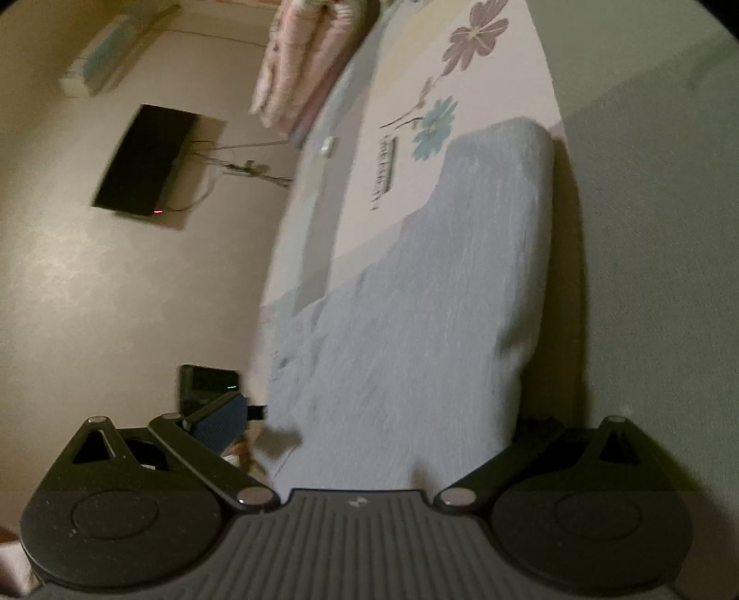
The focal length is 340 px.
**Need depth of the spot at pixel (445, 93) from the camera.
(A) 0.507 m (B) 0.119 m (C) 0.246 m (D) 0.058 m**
(C)

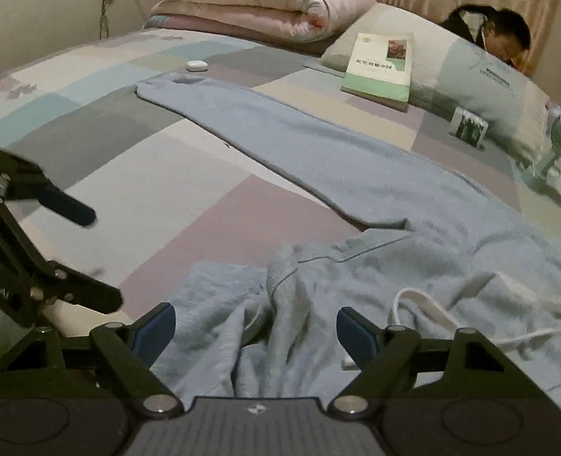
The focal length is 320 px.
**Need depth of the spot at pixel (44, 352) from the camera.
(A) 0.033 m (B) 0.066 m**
(B)

